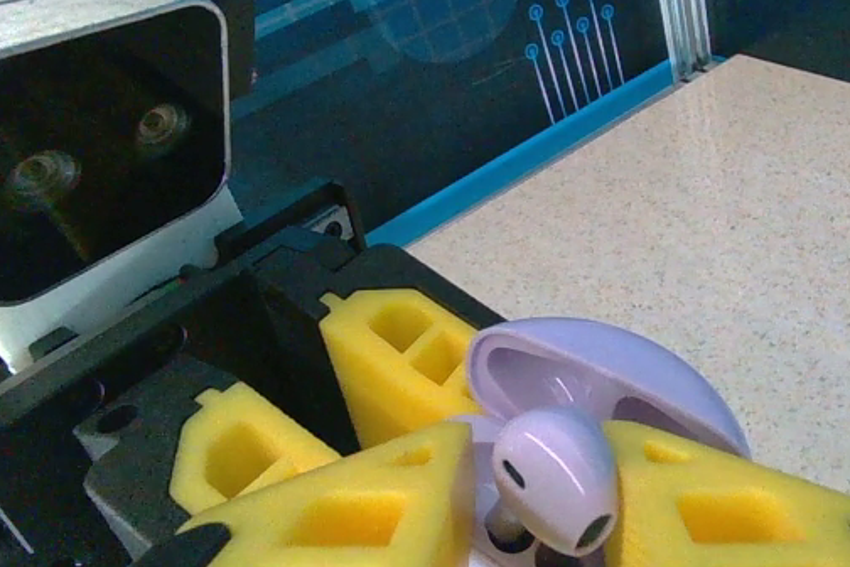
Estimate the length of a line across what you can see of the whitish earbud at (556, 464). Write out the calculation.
Physical size ≈ 1.8 cm
Edge pixels: (549, 545), (561, 407)
Size in the image = √((561 − 549)² + (545 − 407)²) = 139 px
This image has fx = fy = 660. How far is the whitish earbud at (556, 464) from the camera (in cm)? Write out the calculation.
Distance = focal length × physical size / size in the image = 660 × 1.8 / 139 = 8.5 cm
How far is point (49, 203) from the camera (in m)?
0.092
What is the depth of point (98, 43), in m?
0.084
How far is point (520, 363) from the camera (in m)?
0.108
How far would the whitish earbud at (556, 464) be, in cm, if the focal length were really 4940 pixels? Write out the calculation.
Distance = focal length × physical size / size in the image = 4940 × 1.8 / 139 = 64.0 cm
